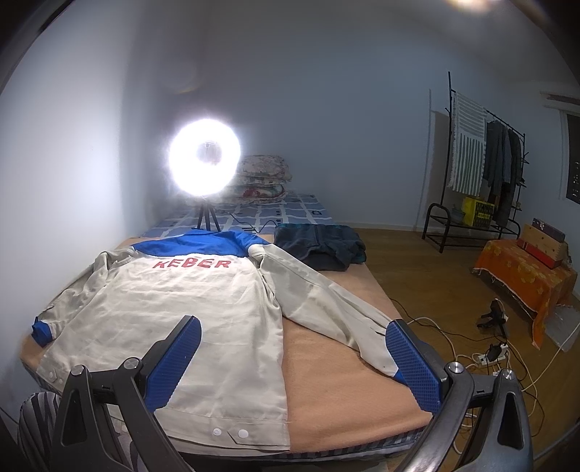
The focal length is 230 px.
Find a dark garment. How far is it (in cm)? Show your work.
Position in the image: (323, 246)
Edges: (276, 245), (365, 249)
Apparent span = √((365 − 276)² + (249 − 245)²) = 89 px
True span ≈ 25.5 cm
Distance = focal length × true span ÷ apparent span = 230 × 25.5 ÷ 89 = 65.9 cm
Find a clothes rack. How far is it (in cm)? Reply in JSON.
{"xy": [444, 240], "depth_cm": 147.7}
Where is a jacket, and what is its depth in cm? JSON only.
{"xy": [238, 282], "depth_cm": 54.1}
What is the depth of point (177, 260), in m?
0.619
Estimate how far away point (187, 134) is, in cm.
70.5
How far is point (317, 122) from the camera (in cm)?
155.1
